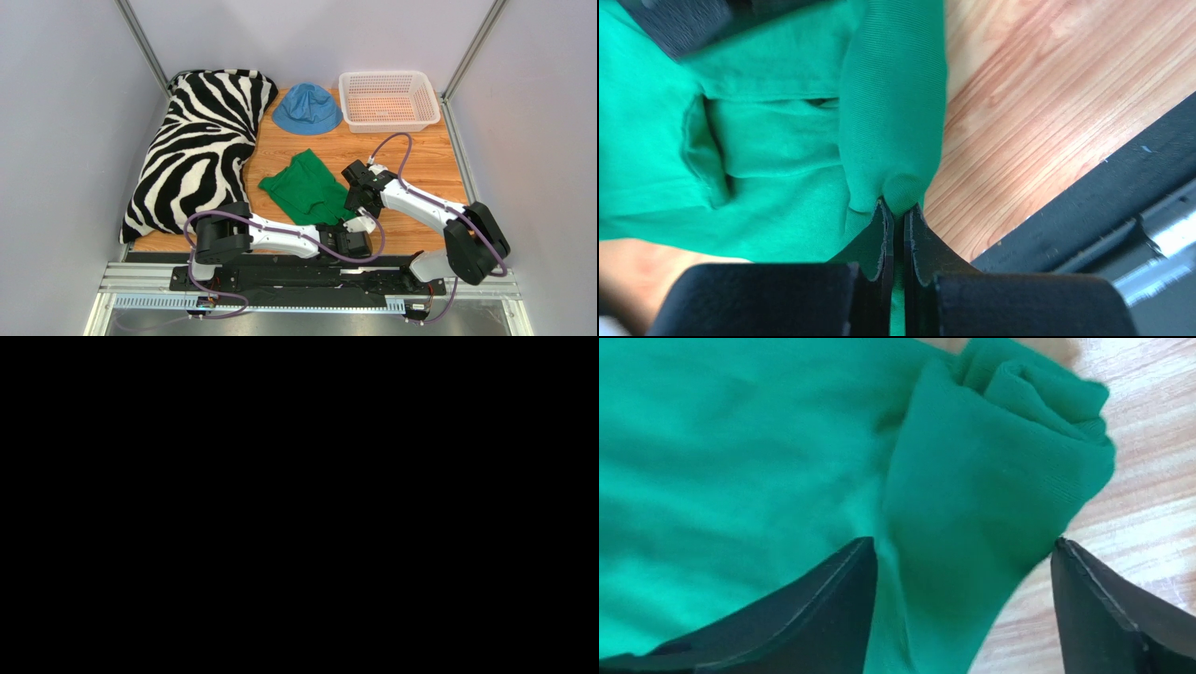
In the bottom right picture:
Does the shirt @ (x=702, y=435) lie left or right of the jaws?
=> left
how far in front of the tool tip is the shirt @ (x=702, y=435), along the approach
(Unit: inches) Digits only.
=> 1.2
